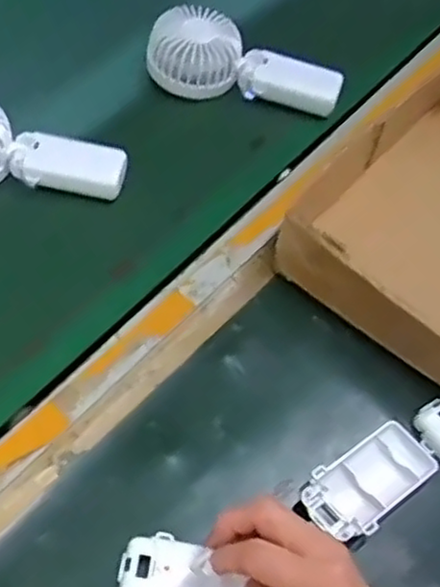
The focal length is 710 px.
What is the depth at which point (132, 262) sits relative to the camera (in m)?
0.667

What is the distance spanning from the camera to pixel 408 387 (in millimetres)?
542

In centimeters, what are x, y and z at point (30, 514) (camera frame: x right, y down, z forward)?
(-12.1, 14.1, 43.0)

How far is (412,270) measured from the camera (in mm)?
872

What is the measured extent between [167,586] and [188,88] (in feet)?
1.572

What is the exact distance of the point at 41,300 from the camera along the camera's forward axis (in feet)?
2.048

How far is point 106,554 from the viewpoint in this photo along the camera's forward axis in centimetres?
42.1

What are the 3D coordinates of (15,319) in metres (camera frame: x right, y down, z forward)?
(-0.180, 0.022, 0.613)

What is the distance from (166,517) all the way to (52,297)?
0.850ft

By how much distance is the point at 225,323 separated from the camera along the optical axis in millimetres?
551

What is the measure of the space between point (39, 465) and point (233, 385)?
153 millimetres

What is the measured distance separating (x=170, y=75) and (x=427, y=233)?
34.0 cm

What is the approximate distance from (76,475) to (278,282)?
0.226 metres

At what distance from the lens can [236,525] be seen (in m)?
0.390

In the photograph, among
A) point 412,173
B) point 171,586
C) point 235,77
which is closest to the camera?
point 171,586

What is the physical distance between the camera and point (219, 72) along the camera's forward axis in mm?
710

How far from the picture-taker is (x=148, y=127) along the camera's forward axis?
719 millimetres

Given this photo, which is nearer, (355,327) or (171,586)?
(171,586)

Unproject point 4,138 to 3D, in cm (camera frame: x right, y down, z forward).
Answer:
(-18.2, -12.9, 60.8)

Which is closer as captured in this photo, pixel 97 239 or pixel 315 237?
pixel 315 237

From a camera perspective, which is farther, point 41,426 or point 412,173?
point 412,173

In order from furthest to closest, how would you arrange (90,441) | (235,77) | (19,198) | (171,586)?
(235,77), (19,198), (90,441), (171,586)

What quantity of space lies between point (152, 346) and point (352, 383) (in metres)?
0.155
